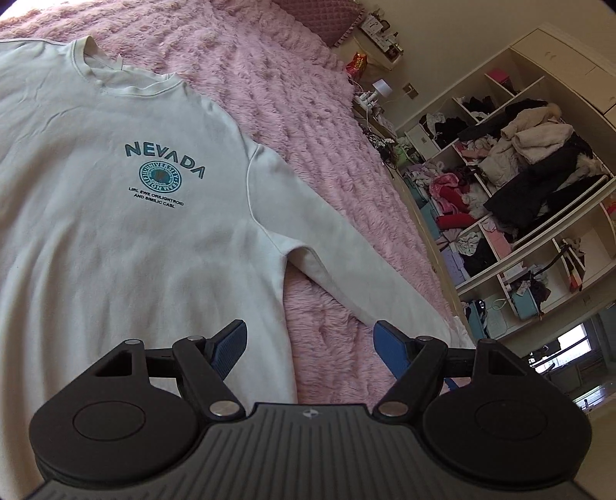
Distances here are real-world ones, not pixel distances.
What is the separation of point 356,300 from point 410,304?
14.9cm

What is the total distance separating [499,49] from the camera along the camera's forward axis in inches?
70.37

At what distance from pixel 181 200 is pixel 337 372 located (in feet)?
0.786

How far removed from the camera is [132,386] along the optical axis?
2.38 inches

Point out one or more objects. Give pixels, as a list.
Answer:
- fluffy pink bed cover (308, 115)

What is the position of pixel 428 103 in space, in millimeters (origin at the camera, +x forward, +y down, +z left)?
(2355, -1490, -1173)

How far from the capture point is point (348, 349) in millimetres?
323

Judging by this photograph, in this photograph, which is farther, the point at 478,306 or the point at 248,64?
the point at 478,306

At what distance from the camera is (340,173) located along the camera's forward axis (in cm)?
58.4

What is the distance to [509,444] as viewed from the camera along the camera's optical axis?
4.0 centimetres

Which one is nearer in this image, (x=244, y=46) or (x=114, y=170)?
(x=114, y=170)

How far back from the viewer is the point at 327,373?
282 millimetres

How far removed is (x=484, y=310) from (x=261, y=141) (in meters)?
2.125

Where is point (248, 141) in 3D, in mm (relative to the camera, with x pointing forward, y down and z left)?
(401, -171, 88)

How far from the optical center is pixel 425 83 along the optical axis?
216.5 cm

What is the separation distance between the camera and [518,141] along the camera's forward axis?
1563 millimetres

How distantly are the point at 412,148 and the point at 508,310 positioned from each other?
5.524 ft

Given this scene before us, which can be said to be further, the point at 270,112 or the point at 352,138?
the point at 352,138
